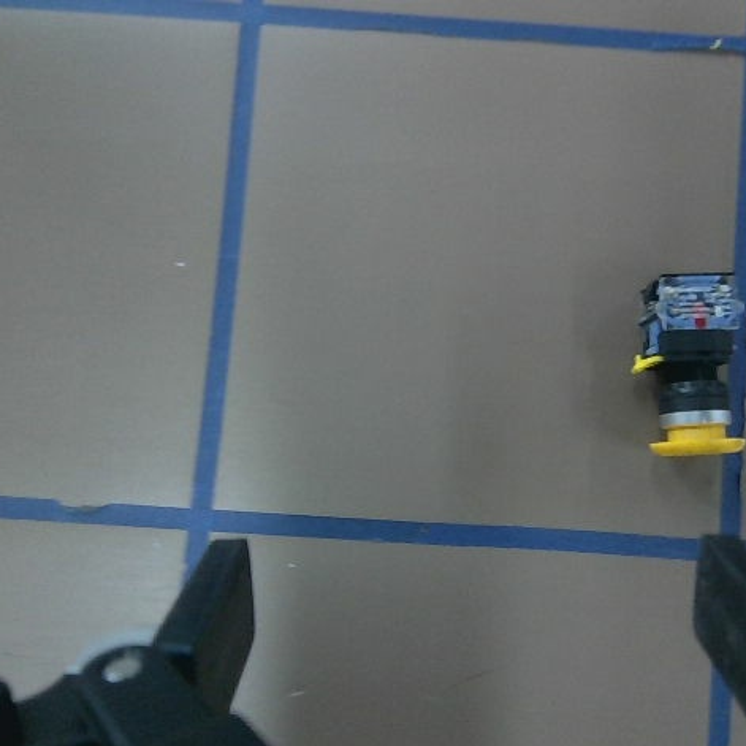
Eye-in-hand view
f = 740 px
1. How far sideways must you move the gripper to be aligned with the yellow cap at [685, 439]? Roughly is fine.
right: 4 inches
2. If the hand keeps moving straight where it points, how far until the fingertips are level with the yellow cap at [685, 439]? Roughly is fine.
6 inches
